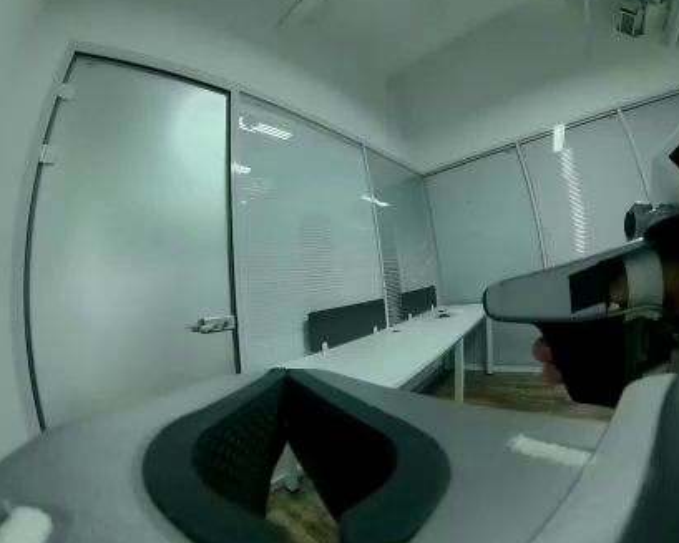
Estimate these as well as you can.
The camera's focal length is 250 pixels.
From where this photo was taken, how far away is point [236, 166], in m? Somewhere near 1.125m.
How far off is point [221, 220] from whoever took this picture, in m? Point [221, 220] sits about 1.064m away.
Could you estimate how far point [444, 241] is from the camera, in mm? Roughly 2900mm from the viewpoint.
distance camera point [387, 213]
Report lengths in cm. Depth: 219.5cm.
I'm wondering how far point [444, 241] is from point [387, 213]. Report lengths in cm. Somewhere around 107.1cm.
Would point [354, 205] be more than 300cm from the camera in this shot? nope
